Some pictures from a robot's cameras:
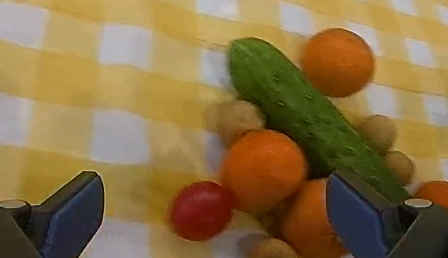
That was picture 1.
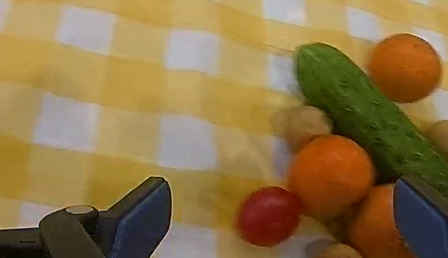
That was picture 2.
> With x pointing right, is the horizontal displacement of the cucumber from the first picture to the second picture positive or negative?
Positive
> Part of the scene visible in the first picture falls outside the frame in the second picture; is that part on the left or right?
Right
